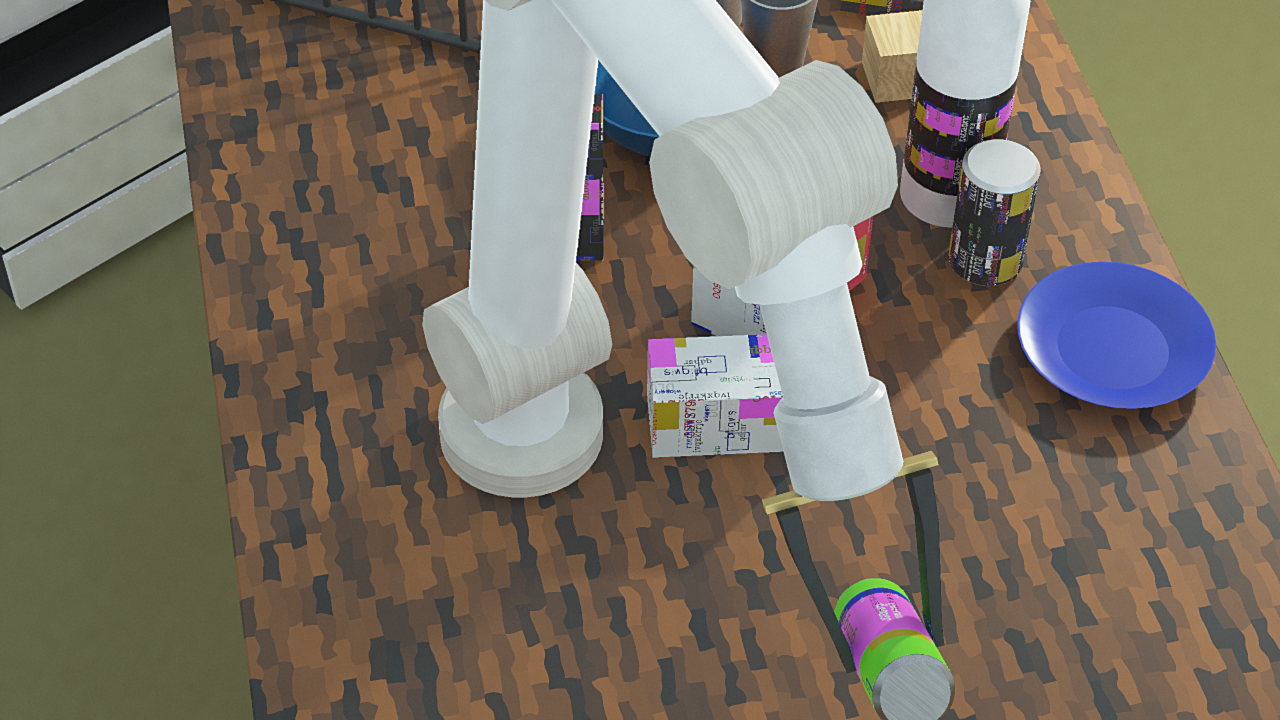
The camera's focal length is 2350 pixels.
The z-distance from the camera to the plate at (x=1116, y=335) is two hundred two centimetres.
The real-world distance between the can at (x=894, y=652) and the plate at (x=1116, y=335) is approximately sixty-four centimetres.
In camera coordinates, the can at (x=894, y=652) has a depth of one hundred forty-eight centimetres.
